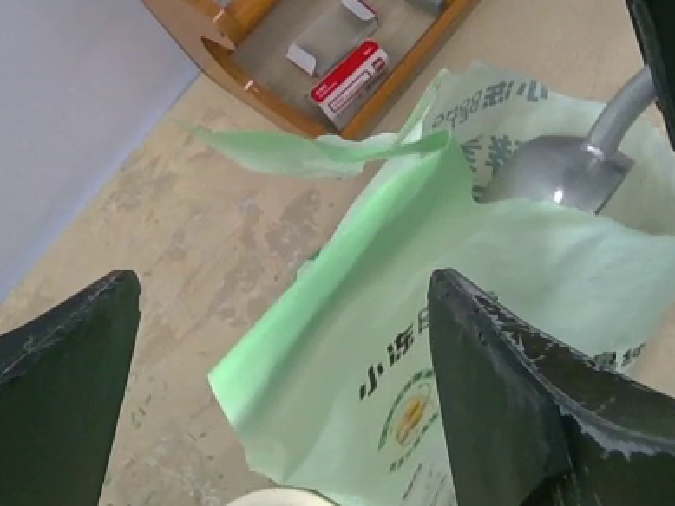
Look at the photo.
Which of right or left would make the claim 'the metal scoop near (578, 174) isn't on the gripper's ___' a lie, judging by the camera view?
=> Right
Taking x to grow rightward, would the offset dx = x_centre - x_object for the bag near (585, 262) be negative or positive?
=> Negative
